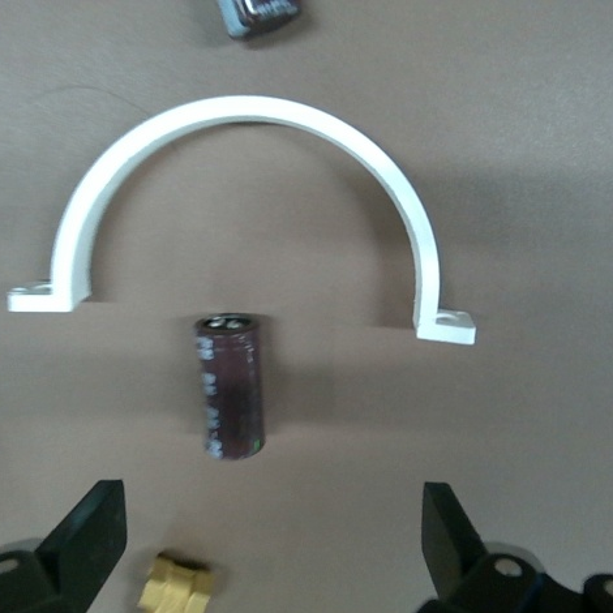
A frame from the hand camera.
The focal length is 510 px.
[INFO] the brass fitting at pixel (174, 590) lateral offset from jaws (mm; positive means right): -58
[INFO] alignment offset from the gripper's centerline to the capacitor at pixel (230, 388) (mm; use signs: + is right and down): (-22, -28)
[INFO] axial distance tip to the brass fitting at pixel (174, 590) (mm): 90
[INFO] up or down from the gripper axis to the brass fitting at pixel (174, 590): down
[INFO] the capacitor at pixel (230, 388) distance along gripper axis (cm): 5.6
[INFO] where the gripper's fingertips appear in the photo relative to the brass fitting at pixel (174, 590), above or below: above
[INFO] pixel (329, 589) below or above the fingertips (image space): below
